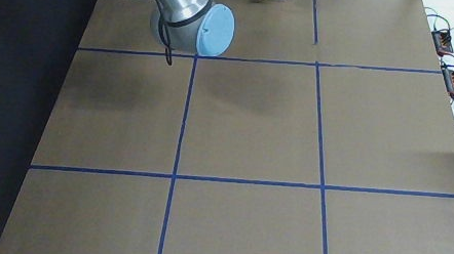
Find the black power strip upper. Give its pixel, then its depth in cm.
(442, 38), 137.8 cm
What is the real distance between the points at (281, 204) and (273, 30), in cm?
59.8
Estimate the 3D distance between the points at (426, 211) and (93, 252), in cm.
83.5
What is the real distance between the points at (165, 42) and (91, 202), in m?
0.471
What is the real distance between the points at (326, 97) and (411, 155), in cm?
28.6
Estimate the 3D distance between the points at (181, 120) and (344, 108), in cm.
49.1
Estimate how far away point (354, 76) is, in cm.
121.4
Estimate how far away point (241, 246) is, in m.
0.926
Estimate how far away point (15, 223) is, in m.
0.954
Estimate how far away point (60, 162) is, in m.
1.047
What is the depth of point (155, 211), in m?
0.973
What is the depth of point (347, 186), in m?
1.008
